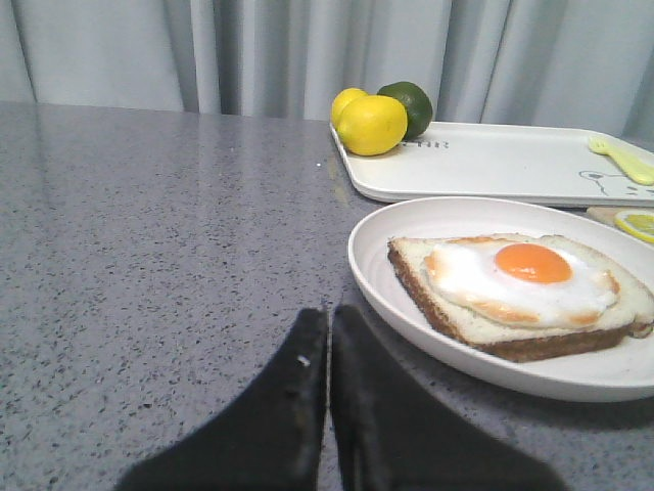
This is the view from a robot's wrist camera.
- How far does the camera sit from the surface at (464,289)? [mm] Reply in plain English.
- The range from the camera to the surface at (464,289) is 259 mm.
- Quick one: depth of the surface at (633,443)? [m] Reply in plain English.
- The depth of the surface at (633,443) is 0.205 m.
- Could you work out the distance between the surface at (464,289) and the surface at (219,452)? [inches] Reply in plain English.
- The Euclidean distance from the surface at (464,289) to the surface at (219,452) measures 8.4 in.
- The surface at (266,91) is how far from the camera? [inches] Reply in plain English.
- Seen from the camera, the surface at (266,91) lies at a depth of 27.5 in.
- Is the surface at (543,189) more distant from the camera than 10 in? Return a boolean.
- True
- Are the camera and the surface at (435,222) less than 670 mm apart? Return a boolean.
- True
